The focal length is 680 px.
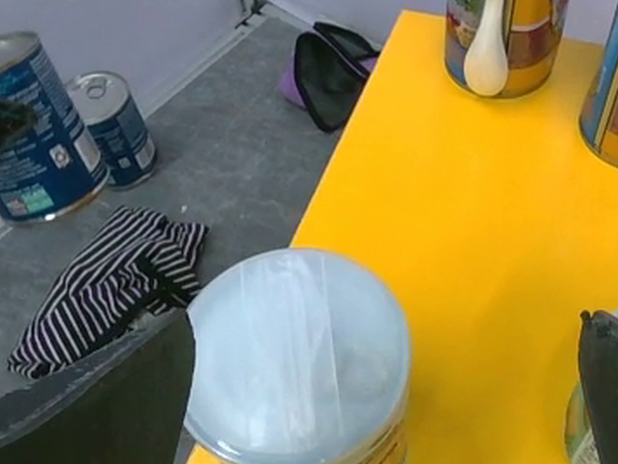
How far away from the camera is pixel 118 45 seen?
929 millimetres

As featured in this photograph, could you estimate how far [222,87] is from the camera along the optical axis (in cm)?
92.9

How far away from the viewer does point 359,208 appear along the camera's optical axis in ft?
1.133

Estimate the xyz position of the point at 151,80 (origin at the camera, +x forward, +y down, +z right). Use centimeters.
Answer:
(100.3, -21.5, -22.1)

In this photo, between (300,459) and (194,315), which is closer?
(300,459)

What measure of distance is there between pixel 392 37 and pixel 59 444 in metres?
0.370

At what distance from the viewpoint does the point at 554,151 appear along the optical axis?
35.3 centimetres

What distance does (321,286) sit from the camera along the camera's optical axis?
0.719 feet

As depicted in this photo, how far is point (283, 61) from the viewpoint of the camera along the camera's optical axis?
945mm

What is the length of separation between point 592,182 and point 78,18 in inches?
28.17

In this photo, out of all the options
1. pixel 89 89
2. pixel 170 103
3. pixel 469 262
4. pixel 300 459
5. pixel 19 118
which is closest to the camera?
pixel 300 459

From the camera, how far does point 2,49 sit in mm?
477

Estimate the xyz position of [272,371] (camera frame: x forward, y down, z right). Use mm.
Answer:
(203, 42, -10)

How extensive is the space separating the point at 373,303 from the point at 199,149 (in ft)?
2.237

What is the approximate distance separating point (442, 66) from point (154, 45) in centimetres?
66.6

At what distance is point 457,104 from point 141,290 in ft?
1.429

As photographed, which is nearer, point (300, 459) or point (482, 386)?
point (300, 459)

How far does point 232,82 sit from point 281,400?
0.783 meters

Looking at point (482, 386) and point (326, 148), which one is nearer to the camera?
point (482, 386)

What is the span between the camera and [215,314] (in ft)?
0.720

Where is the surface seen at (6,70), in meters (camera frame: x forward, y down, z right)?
(0.462, -0.104, -0.193)

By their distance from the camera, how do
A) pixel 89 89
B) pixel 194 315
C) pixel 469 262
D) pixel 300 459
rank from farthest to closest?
pixel 89 89 > pixel 469 262 > pixel 194 315 > pixel 300 459

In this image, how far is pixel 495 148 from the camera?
359 mm
